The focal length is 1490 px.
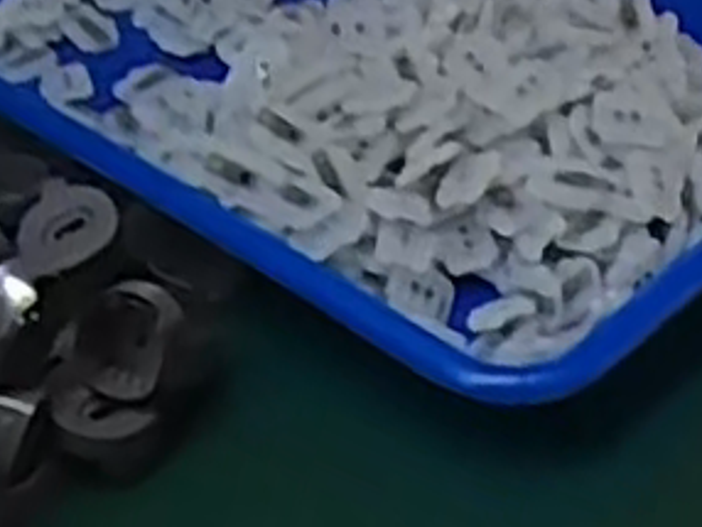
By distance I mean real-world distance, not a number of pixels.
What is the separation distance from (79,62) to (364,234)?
6.81 inches

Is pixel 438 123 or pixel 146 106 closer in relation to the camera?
pixel 438 123

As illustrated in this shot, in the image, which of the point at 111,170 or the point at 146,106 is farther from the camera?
the point at 146,106

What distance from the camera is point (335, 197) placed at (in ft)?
1.38

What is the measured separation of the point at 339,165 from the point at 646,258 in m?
0.09

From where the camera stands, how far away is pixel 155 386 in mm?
390

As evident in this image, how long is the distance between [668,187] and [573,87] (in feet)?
0.14

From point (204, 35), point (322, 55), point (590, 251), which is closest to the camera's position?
point (590, 251)

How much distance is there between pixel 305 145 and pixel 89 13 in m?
0.17

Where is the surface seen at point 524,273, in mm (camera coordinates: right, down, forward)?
(49, 3, 418)

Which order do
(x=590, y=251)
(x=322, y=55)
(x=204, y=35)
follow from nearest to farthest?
(x=590, y=251)
(x=322, y=55)
(x=204, y=35)

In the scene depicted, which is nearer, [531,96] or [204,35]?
[531,96]

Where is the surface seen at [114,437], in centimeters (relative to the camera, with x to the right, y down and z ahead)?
(-6.0, 4.4, 38.3)

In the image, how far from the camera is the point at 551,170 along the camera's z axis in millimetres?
427

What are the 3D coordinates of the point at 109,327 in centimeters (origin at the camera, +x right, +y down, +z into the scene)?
(-6.2, 1.7, 39.3)

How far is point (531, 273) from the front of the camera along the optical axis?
416mm

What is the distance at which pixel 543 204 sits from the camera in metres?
0.42

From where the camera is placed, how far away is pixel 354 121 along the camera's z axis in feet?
1.42

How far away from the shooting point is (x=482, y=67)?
1.471 feet

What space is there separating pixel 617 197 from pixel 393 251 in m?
0.07

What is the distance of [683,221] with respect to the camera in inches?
16.65

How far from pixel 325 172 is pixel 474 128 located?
50 millimetres

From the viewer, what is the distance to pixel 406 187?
1.439 feet
